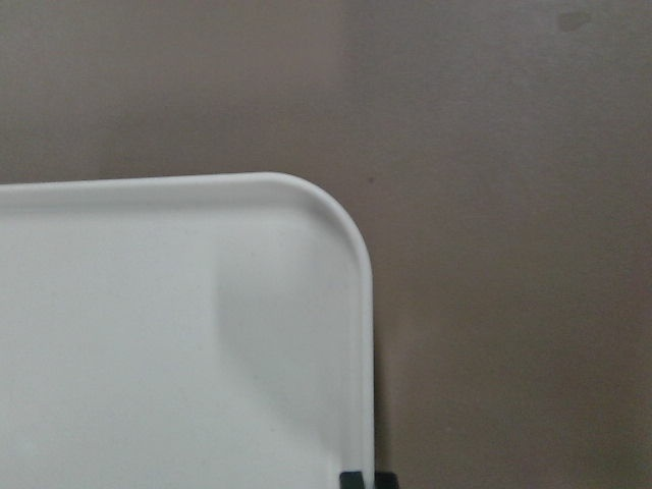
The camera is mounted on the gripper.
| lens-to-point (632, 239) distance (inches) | 7.8 |
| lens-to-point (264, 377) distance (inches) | 8.1 |
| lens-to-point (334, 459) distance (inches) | 7.9 |
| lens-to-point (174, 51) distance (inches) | 10.8 |
